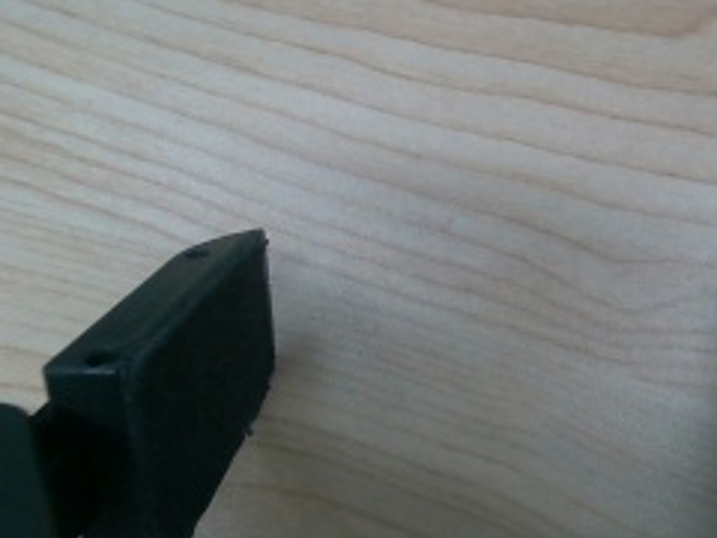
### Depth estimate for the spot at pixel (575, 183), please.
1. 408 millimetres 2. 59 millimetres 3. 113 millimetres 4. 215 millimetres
3

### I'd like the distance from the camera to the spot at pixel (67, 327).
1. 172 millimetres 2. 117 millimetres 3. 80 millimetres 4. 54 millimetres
2

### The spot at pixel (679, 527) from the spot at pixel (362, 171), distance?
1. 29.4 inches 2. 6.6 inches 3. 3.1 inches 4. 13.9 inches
3

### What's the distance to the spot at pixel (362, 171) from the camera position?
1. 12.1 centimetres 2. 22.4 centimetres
1

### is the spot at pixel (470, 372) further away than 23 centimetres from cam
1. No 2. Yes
1

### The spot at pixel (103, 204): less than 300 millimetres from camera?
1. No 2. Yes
2

